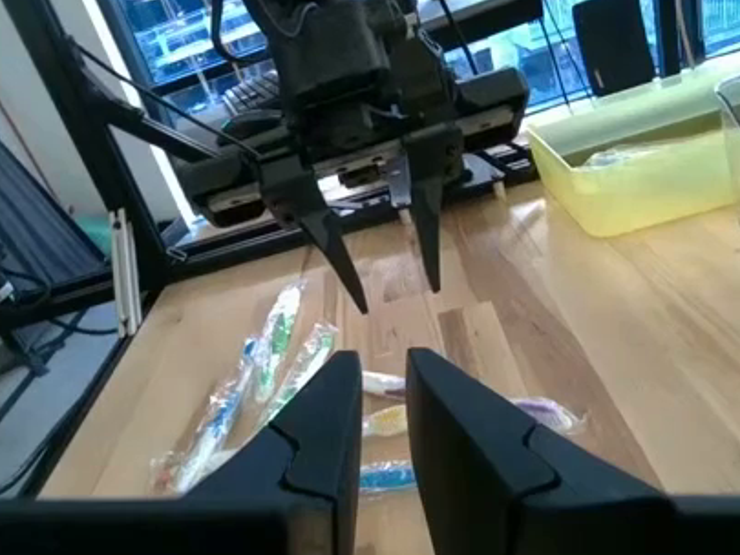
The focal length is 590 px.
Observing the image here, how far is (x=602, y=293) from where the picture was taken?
442 millimetres

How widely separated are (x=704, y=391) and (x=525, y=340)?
0.375 ft

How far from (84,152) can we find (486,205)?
1.442ft

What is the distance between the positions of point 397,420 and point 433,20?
877 mm

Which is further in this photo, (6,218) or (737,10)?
(737,10)

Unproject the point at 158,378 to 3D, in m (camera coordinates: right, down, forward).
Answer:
(-0.188, 0.090, 0.514)

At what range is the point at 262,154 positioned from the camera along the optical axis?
309mm

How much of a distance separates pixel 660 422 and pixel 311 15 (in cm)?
27.2

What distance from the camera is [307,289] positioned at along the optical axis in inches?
22.91

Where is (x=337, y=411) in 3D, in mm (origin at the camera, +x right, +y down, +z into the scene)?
(-4, 17, 77)

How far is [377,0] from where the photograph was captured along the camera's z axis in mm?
265

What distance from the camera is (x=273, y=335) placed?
1.665 feet

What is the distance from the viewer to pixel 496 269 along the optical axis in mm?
514

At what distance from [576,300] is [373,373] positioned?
0.157 meters

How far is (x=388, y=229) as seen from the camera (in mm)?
659

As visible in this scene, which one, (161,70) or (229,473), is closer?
(229,473)

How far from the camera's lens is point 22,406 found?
2.309m

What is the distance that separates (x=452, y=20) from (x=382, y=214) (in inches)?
22.22

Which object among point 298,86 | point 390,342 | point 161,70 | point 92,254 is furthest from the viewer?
point 161,70

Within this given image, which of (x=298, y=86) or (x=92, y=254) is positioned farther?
(x=92, y=254)

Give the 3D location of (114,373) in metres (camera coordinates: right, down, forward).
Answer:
(-0.241, 0.090, 0.543)

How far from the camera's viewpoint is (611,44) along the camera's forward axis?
3.177 metres

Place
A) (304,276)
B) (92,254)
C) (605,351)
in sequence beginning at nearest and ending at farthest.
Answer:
1. (605,351)
2. (304,276)
3. (92,254)
